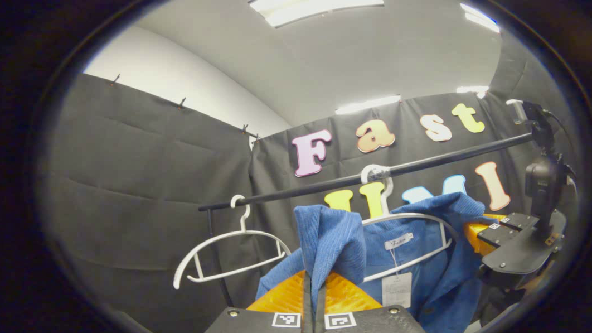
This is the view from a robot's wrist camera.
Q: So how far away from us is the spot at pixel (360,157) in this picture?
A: In camera coordinates, the spot at pixel (360,157) has a depth of 1.06 m.
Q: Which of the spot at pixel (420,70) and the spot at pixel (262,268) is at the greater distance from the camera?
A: Looking at the spot at pixel (420,70) and the spot at pixel (262,268), the one further back is the spot at pixel (420,70).
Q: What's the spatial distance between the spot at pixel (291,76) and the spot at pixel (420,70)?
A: Measured point to point, the spot at pixel (291,76) and the spot at pixel (420,70) are 1.86 m apart.
